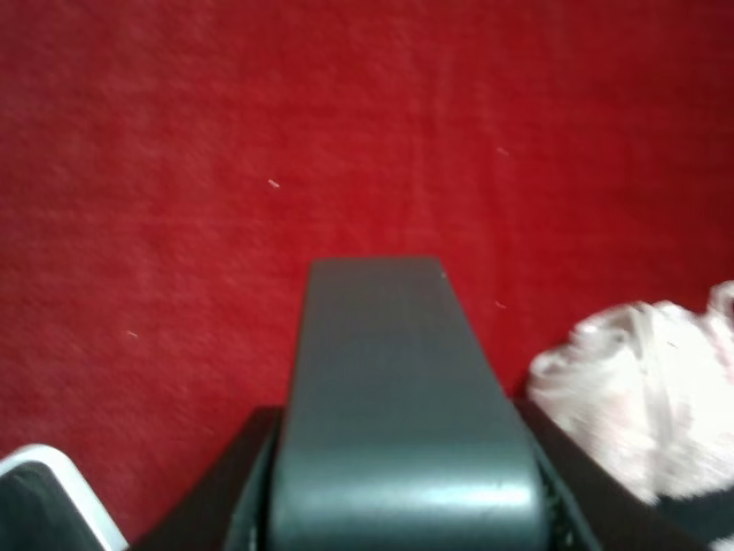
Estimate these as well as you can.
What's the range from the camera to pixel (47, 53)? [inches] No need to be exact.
Its depth is about 13 inches.

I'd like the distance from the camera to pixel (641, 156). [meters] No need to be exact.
The depth is 0.38 meters.

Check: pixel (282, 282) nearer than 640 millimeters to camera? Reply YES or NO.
YES

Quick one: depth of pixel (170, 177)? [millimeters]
Close to 342 millimeters.

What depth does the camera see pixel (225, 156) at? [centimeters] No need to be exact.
The depth is 35 centimeters.

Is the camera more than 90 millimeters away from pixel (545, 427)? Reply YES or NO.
YES

